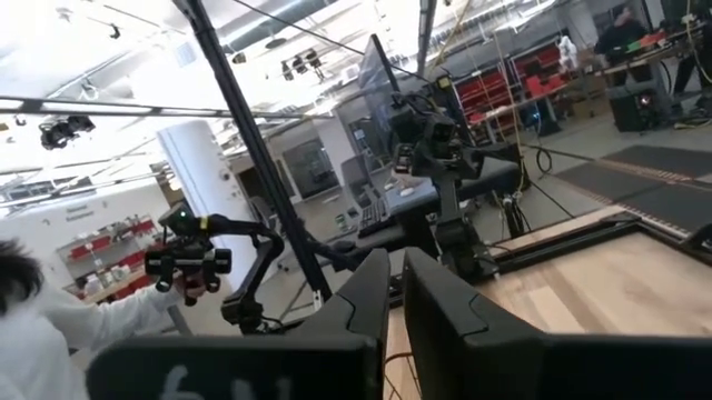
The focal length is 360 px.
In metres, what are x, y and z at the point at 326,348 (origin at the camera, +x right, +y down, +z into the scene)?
(-0.003, 0.014, 0.035)

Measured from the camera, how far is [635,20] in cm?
433.0

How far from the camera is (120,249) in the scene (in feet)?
15.41

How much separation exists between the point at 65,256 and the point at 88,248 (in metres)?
0.24

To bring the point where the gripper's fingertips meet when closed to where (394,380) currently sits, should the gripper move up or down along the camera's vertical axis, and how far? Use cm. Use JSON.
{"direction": "down", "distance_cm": 30.2}

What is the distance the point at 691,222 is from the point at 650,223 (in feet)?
7.05

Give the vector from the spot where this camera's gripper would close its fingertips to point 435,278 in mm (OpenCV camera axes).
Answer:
(7, 0, -26)

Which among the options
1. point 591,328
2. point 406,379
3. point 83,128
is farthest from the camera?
point 83,128

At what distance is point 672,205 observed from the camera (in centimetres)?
257.1

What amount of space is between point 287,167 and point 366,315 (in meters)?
5.38

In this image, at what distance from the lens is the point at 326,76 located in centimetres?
493.7

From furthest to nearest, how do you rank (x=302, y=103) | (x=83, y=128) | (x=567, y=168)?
(x=302, y=103), (x=567, y=168), (x=83, y=128)

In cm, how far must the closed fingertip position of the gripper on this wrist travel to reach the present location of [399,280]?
81.1

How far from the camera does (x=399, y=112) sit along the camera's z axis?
73.2 cm

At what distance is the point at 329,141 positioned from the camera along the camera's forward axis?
521.4 centimetres

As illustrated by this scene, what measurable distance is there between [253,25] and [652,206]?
12.609ft

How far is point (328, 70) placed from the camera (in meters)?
4.91

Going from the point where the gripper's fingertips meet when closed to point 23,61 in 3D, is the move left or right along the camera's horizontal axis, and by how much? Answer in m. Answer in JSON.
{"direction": "left", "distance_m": 2.734}

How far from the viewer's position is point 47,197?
4327 mm

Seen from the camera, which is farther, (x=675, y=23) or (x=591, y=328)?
(x=675, y=23)

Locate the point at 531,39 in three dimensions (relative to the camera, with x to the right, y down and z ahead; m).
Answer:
(2.284, -2.164, 4.773)

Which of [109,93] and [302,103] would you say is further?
[302,103]

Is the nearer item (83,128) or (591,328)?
(591,328)

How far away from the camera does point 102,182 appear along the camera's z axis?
4716 millimetres

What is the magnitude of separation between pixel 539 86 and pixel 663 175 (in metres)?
2.21

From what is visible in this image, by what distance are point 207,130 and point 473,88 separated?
3.58 metres

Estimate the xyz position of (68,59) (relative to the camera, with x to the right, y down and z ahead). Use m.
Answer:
(-2.544, -1.229, 3.082)
